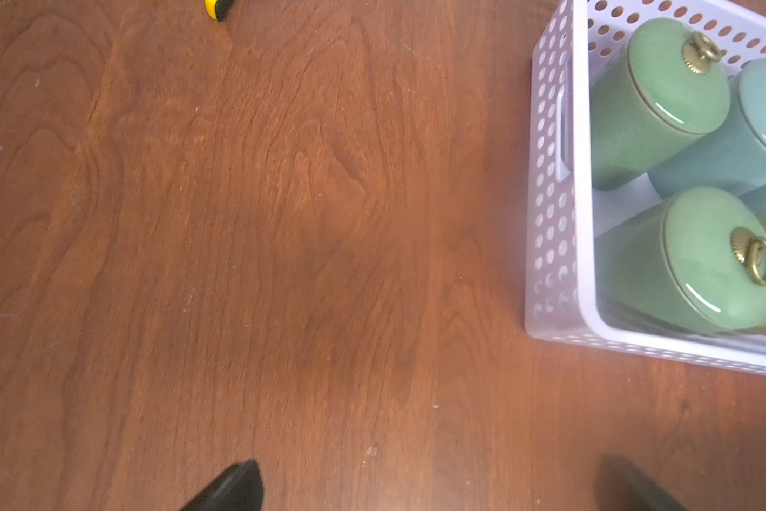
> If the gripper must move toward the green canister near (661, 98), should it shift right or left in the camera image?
right
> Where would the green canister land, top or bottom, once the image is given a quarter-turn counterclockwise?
top
